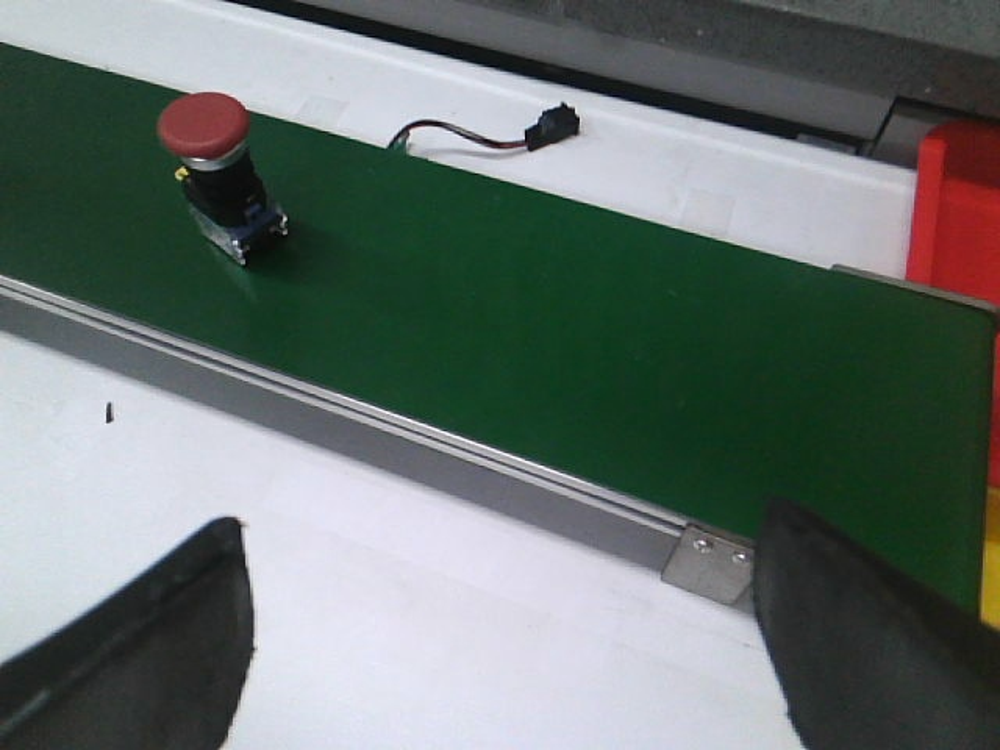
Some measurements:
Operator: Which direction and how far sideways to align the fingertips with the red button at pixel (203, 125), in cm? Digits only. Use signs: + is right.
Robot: -12.7
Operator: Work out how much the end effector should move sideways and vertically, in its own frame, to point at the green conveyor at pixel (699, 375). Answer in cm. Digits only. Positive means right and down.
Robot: +8.6, +5.7
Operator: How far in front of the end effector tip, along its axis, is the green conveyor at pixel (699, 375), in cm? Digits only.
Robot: 22.1
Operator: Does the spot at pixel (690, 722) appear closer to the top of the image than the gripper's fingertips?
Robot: no
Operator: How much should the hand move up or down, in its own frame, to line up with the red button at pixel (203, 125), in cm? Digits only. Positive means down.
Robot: -4.8
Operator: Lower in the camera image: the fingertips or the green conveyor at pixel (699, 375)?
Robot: the fingertips
